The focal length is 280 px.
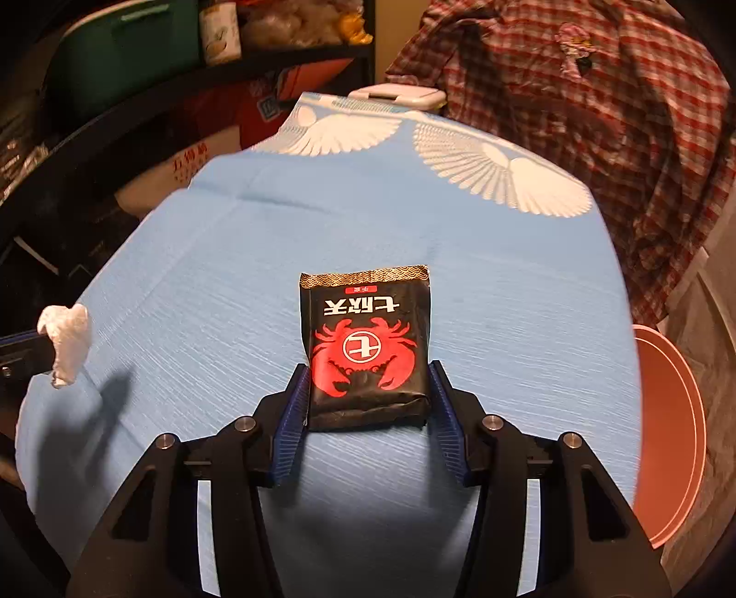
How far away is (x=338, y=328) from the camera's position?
130 mm

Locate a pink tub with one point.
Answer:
(667, 428)

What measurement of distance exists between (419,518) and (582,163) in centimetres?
67.2

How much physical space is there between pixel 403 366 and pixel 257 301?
4.13 inches

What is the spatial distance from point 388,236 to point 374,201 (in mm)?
53

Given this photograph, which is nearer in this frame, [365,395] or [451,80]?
[365,395]

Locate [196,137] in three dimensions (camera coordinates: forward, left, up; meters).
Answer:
(0.363, 0.298, 0.286)

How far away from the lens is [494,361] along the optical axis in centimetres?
14.1

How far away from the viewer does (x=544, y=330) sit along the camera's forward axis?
152 mm

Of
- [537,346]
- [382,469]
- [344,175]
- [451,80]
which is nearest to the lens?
[382,469]

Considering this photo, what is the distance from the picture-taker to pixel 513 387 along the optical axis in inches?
5.13

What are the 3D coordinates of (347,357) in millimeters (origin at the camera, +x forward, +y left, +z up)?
(120, 9, -24)

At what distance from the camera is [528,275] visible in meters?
0.185

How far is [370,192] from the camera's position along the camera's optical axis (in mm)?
253

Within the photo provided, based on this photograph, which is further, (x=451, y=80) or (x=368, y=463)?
(x=451, y=80)

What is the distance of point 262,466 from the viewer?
6.2 cm

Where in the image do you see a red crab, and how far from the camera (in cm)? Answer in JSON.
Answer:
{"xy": [366, 345], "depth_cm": 12.3}

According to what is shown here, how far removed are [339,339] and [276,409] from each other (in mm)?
48

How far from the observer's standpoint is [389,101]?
0.480 meters
